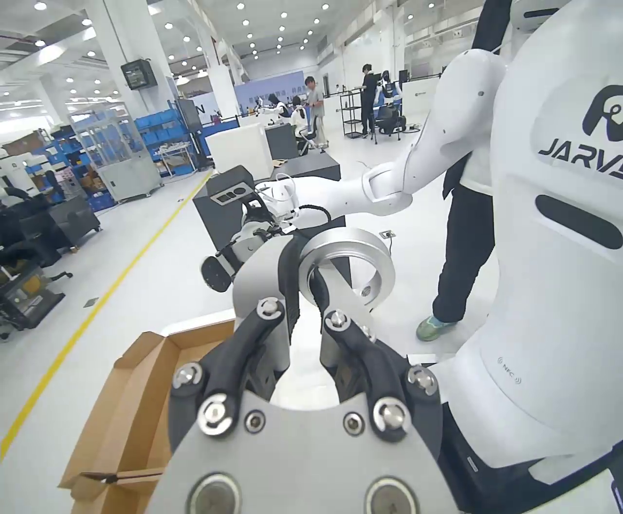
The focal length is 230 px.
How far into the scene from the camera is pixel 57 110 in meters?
4.85

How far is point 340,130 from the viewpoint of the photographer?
243.25 inches

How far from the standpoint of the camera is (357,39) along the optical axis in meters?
5.84

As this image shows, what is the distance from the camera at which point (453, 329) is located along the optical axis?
130.4 centimetres

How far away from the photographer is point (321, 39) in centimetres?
610.6

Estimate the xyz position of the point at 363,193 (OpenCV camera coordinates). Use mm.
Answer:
(144, -160, 557)

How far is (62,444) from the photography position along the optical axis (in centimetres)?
112.3

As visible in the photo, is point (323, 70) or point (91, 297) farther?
point (323, 70)

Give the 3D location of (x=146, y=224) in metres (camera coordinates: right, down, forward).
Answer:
(-2.582, -0.594, 3.754)

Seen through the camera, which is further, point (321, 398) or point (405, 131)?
point (405, 131)

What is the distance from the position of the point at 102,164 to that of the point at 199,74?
3.68m

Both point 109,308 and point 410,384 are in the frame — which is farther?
point 109,308

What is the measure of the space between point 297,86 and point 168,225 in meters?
5.01

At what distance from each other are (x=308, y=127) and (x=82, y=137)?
180.24 inches

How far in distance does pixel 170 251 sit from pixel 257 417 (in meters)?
3.16

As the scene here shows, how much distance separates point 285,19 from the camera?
568.0 centimetres

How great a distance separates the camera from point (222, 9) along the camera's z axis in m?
5.37
